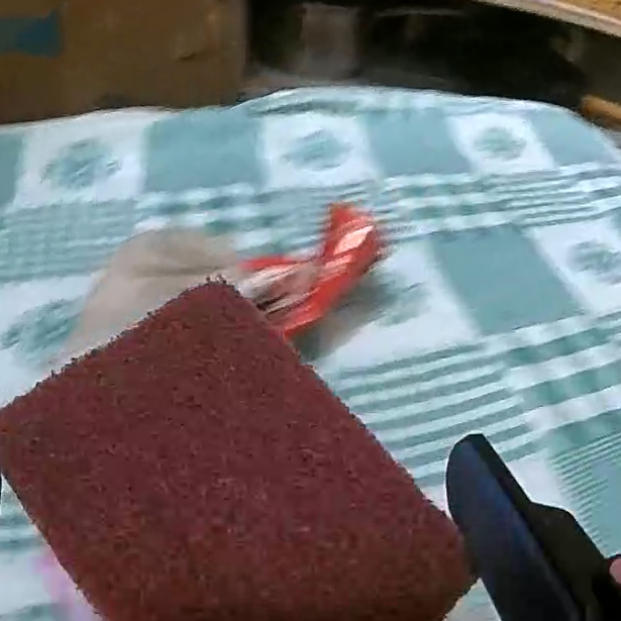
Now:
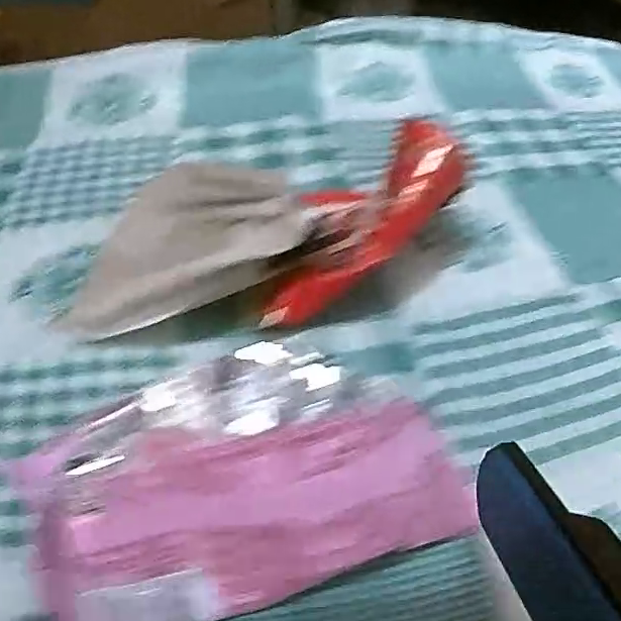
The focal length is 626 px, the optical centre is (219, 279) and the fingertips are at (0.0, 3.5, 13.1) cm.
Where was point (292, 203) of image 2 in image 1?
[239, 270]
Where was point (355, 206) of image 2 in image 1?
[293, 270]
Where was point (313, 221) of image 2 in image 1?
[256, 285]
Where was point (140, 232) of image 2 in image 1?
[114, 292]
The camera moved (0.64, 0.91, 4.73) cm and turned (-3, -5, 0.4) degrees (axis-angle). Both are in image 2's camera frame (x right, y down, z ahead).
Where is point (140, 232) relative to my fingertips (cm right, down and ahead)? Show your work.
In image 1: (114, 292)
Lens distortion: small
With the camera's turn undone = (114, 292) rotated by (3, 5, -0.4) degrees = (169, 260)
Parallax in x = 169 - 140 = 29 px
Pixels from centre = 169 - 219 = -50 px
Depth = (focal length * move right - pixels from centre * move ahead) / parallax = (626 * 0.64 - (-50) * 4.73) / 29 = (400.64 - (-236.5)) / 29 = 637.14 / 29 = 22.0 cm
Right of the camera = (x - centre x) * depth / focal length = (140 - 219) * 22.0 / 626 = -2.8 cm
Down from the camera = (y - centre y) * depth / focal length = (232 - 279) * 22.0 / 626 = -1.7 cm
From the fingertips = (right, down, depth) - fingertips = (-2.8, -1.7, 22.0) - (0.0, 3.5, 13.1) = (-2.8, -5.2, 8.9) cm
Between the fingers? no
